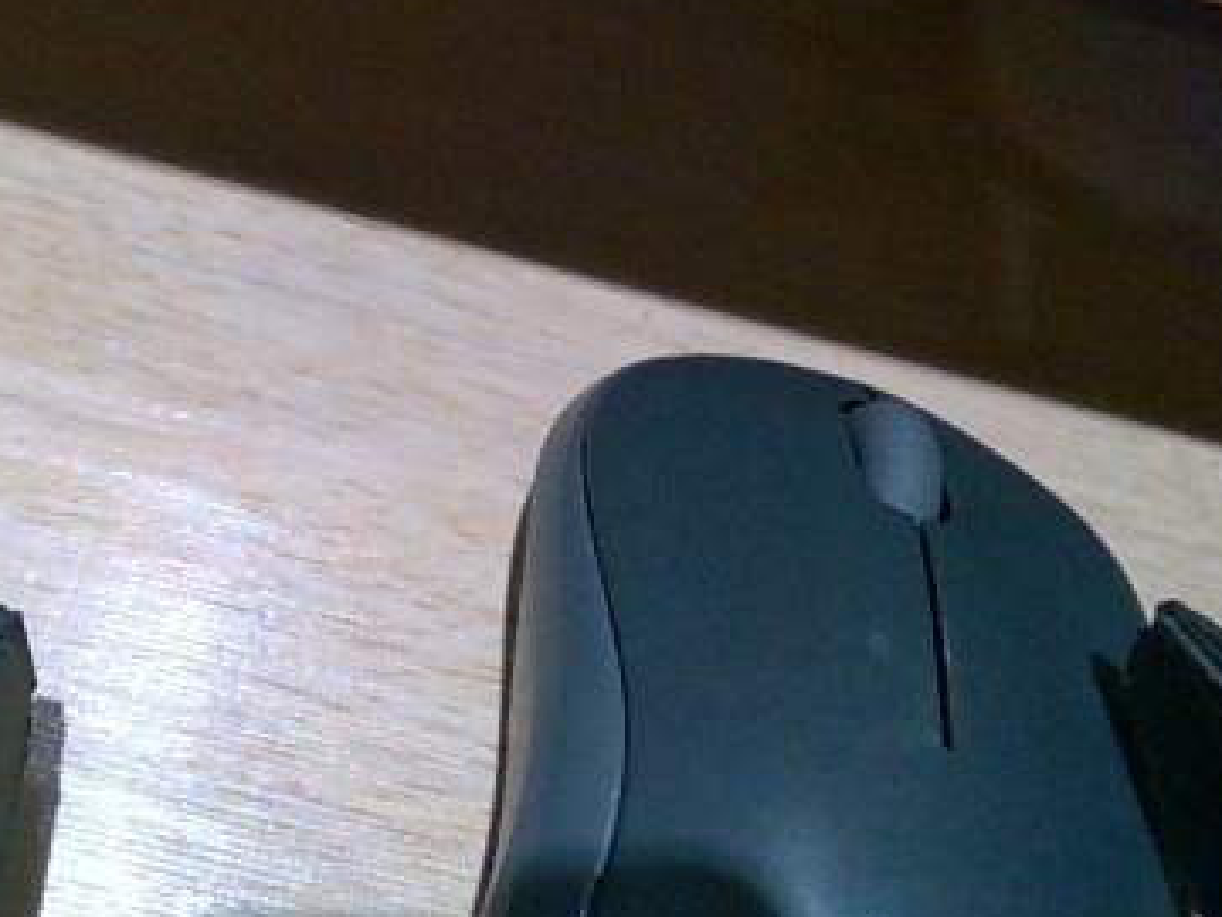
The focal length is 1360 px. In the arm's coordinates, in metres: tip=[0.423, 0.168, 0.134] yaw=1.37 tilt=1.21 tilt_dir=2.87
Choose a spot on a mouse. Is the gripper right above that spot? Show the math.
Mouse: pixel (833, 786)
Going straight down, the gripper lands at: (557, 673)
Error right in the image ≈ 0.017 m
Error up in the image ≈ -0.010 m
Image right, in the arm's axes = (cos(yaw), sin(yaw)) = (cos(1.37), sin(1.37)) = (0.199, 0.980)
Image up, in the arm's axes = (-sin(yaw), cos(yaw)) = (-0.980, 0.199)
Move = error right · image right + error up · image up = 0.017 · (0.199, 0.980) + (-0.010) · (-0.980, 0.199) = (0.013, 0.015) m
Target = tip + move = (0.423, 0.168) + (0.013, 0.015) = (0.436, 0.183) m
Length of the move = √(0.013² + 0.015²) = 0.01985 m
Lined up (within 0.02 m)? 0.01985 < 0.02, so yes
